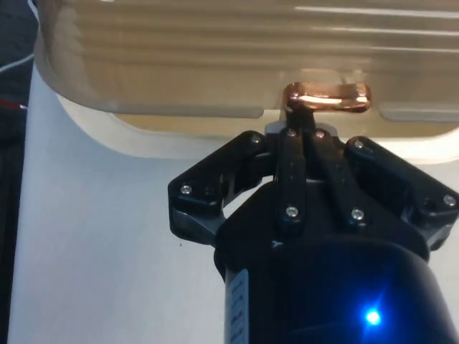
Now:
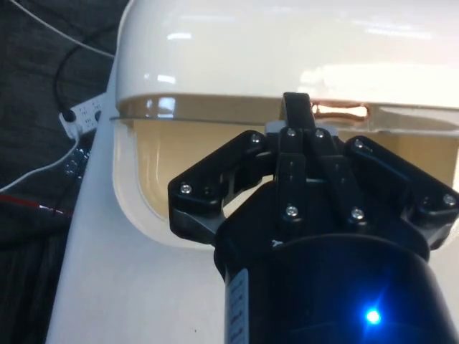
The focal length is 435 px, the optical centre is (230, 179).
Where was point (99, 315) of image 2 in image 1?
[71, 231]
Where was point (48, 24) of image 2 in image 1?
out of view
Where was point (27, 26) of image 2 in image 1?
out of view
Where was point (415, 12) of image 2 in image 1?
out of view
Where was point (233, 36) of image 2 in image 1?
out of view
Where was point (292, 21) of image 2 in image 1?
out of view
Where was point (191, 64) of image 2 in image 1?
out of view
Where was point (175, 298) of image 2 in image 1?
[156, 210]
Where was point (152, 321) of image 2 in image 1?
[132, 235]
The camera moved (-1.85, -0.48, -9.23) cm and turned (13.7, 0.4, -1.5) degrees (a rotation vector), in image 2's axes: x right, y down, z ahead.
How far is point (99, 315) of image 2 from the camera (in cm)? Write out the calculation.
Match in image 1: (71, 231)
Lens distortion: small
Without the rotation = (71, 231) rotated by (-13.7, -0.4, 1.5) degrees = (55, 337)
Parallax in x = 55 − 99 = -44 px
Pixels from centre = 55 − 230 = -175 px
Depth = (focal length × move right − pixels from centre × move ahead) / parallax = (435 × (-1.85) − (-175) × (-9.23)) / (-44) = (-804.75 − 1615.25) / (-44) = -2420 / (-44) = 55.0 cm
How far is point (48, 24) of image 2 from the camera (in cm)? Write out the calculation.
Match in image 1: out of view, so can't triangulate
Depth by eye ≈ 137.0 cm
